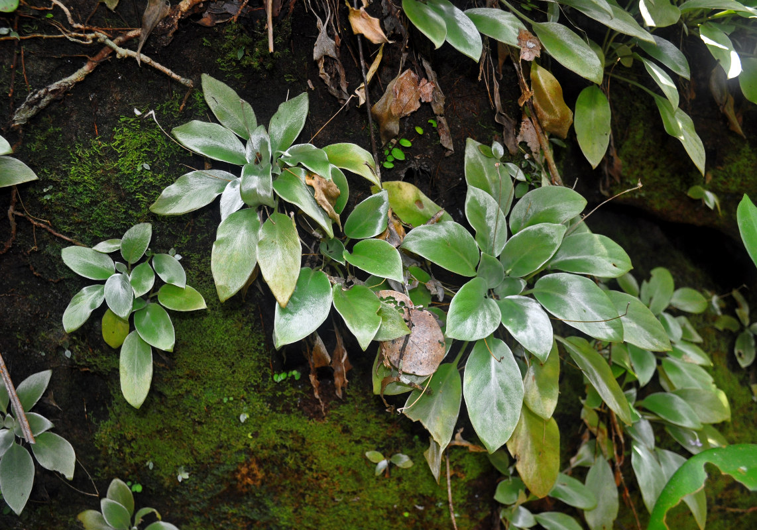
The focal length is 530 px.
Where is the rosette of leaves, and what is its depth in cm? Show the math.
Position in the image: (131, 301)
Opposite edges: (117, 240), (146, 397)
Span in the image = sqrt((146 - 117)^2 + (397 - 240)^2) = 160 px
True span ≈ 12.9 cm
Distance = focal length * true span / span in the image = 530 * 12.9 / 160 = 42.7 cm
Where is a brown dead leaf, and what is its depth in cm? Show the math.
Position in the image: (325, 194)
Opposite edges: (313, 173), (341, 229)
Span in the image = sqrt((341 - 313)^2 + (229 - 173)^2) = 63 px
True span ≈ 4.8 cm
Distance = focal length * true span / span in the image = 530 * 4.8 / 63 = 40.4 cm
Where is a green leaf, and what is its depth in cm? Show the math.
Position in the image: (493, 391)
Opposite edges: (490, 337), (496, 449)
Span in the image = sqrt((496 - 490)^2 + (449 - 337)^2) = 112 px
True span ≈ 8.7 cm
Distance = focal length * true span / span in the image = 530 * 8.7 / 112 = 41.2 cm
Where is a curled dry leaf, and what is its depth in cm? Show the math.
Position in the image: (415, 343)
Opposite edges: (399, 292), (425, 375)
Span in the image = sqrt((425 - 399)^2 + (375 - 292)^2) = 87 px
True span ≈ 6.8 cm
Distance = focal length * true span / span in the image = 530 * 6.8 / 87 = 41.4 cm
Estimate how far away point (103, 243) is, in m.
0.42
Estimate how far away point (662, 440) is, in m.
0.57
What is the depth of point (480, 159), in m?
0.46
